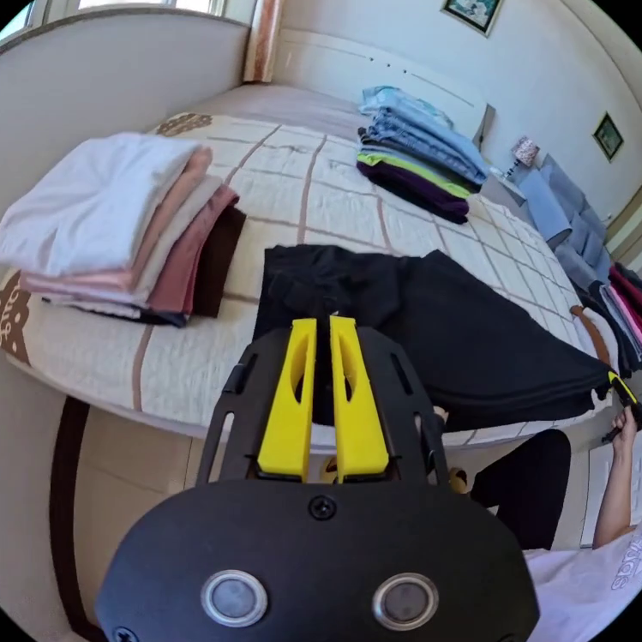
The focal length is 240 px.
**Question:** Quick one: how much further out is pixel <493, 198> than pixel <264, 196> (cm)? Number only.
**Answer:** 49.9

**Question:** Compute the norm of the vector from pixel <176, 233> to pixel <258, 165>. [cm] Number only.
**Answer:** 42.4

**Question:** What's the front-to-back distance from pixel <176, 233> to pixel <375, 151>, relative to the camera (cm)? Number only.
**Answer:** 33.4

